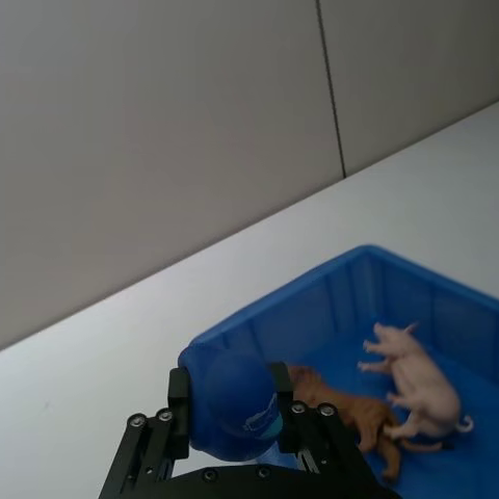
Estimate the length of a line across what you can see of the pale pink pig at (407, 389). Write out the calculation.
True size ≈ 8.7 cm
Edge pixels: (374, 329), (434, 437)
Apparent size = √((434 - 374)² + (437 - 329)²) = 124 px
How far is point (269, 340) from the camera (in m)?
0.321
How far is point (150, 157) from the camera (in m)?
0.510
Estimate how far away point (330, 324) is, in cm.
34.5
